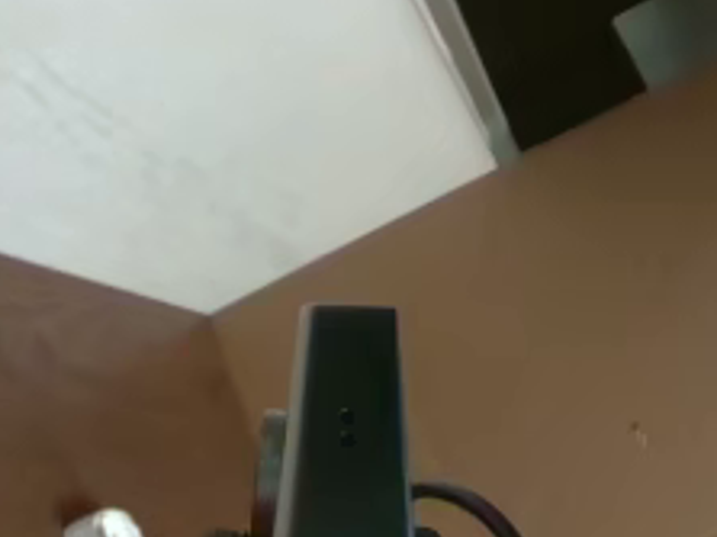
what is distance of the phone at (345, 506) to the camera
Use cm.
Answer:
The phone at (345, 506) sits about 8.4 centimetres away.
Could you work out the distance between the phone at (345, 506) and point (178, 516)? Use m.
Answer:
0.824 metres or so.
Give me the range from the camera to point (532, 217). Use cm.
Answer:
Roughly 106.5 centimetres from the viewpoint.
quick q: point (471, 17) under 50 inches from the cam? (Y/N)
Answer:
Y
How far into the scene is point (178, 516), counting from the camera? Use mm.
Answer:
About 873 millimetres.
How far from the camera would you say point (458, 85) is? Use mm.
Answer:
Close to 857 millimetres.
